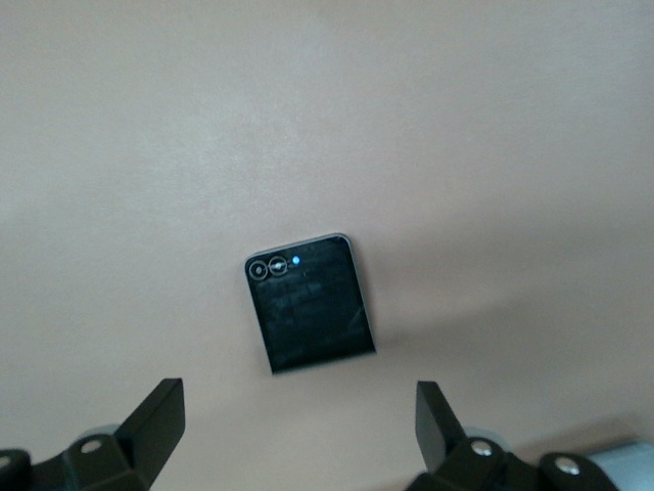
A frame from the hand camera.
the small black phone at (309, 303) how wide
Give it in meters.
My estimate is 0.073 meters.
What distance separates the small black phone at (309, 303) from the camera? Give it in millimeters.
About 268 millimeters.
